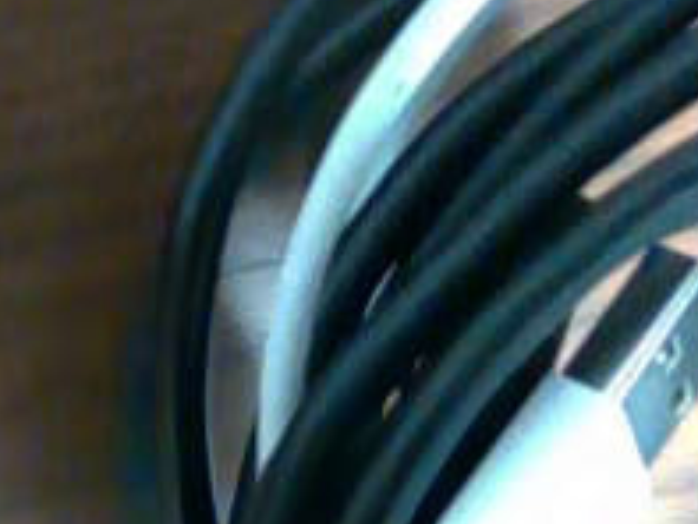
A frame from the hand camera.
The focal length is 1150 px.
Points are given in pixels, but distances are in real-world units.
(1) distance pixel (451, 246) and pixel (409, 238)
Solution: 0.4 centimetres
(2) Let me know the depth of pixel (19, 462).
A. 10.0 centimetres
B. 21.2 centimetres
Solution: A
(3) depth of pixel (278, 313)
A. 9.5 centimetres
B. 6.7 centimetres
Solution: A
(4) Depth of pixel (419, 12) from the viewer?
A. 5.7 centimetres
B. 9.4 centimetres
Solution: B
(5) What's the distance to pixel (550, 493) from the camera position?
A. 8.3 centimetres
B. 4.0 centimetres
Solution: A
(6) What distance is there between pixel (19, 462) and pixel (550, 493)?
A. 1.1 centimetres
B. 4.7 centimetres
C. 2.3 centimetres
D. 0.6 centimetres
Solution: B
(7) what depth is pixel (692, 192) at
A. 10.0 centimetres
B. 17.7 centimetres
Solution: A
